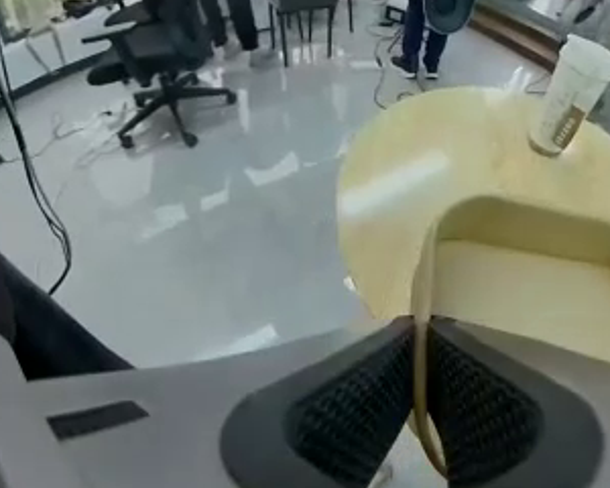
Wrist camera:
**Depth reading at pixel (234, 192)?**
About 141 centimetres.

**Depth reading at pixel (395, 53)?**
About 198 centimetres.

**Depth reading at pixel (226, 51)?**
About 208 centimetres.

